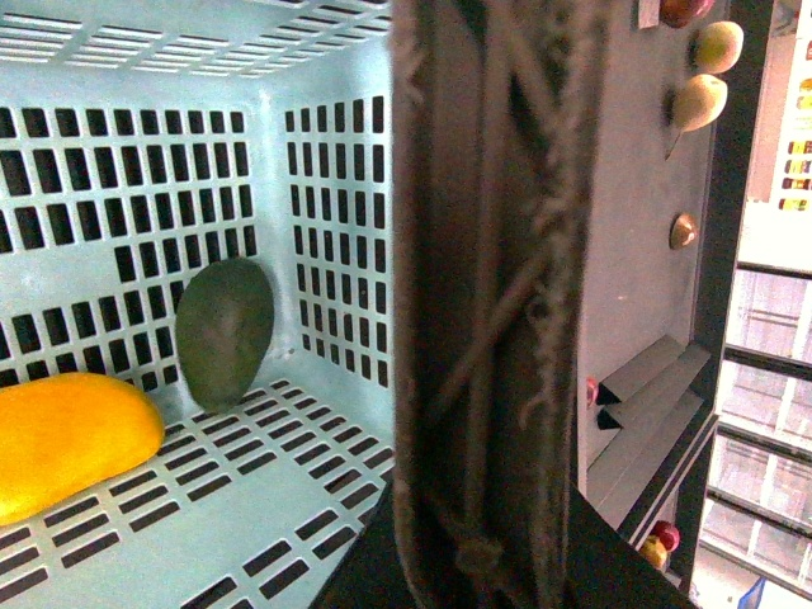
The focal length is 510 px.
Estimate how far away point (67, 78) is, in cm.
24.4
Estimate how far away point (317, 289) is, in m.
0.34
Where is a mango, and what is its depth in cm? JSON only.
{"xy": [64, 438], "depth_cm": 24.8}
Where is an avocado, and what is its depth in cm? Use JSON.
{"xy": [225, 333], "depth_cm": 30.7}
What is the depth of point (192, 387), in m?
0.32
